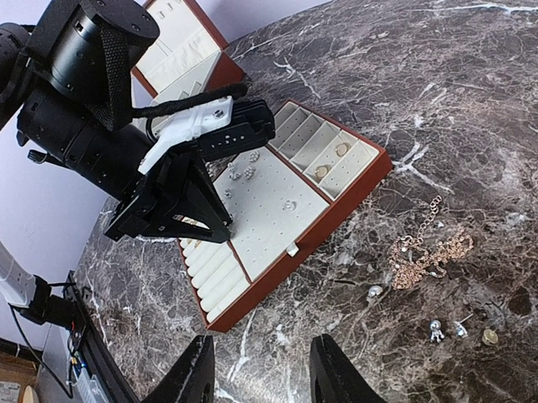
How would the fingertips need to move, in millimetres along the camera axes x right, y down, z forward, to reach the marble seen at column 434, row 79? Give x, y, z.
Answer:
(167, -171, 133)
